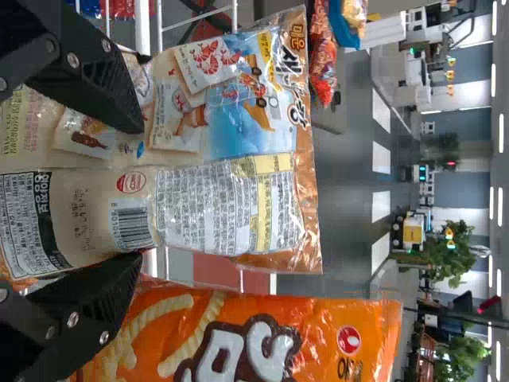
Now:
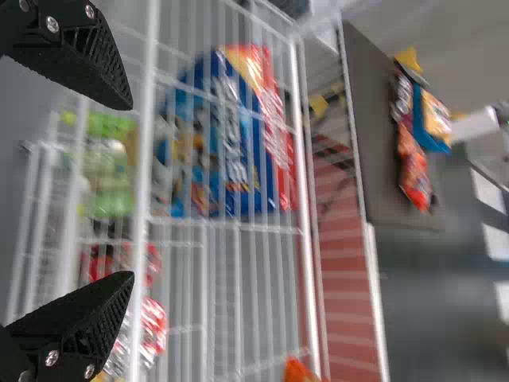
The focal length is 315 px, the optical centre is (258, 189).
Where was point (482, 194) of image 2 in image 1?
[376, 114]
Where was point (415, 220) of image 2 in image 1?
[317, 114]
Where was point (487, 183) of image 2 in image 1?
[382, 104]
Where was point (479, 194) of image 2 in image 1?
[374, 114]
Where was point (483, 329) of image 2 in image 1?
[357, 228]
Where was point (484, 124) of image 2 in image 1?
[394, 34]
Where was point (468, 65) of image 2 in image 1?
out of view
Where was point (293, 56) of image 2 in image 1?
out of view
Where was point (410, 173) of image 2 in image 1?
[320, 59]
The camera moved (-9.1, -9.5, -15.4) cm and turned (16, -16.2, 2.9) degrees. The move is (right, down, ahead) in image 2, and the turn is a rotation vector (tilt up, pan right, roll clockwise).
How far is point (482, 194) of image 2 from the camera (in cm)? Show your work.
Same point in image 1: (376, 114)
Lens distortion: small
Without the rotation = (376, 114) rotated by (-16, 16.2, -2.9) degrees = (485, 190)
Shift in y = 190 − 194 = -4 px, too small to triangulate
Depth ≈ 494.1 cm
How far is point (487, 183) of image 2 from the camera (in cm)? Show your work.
Same point in image 1: (382, 104)
Lens distortion: small
Without the rotation = (382, 104) rotated by (-16, 16.2, -2.9) degrees = (490, 179)
Shift in y = 179 − 183 = -4 px, too small to triangulate
Depth ≈ 530.2 cm
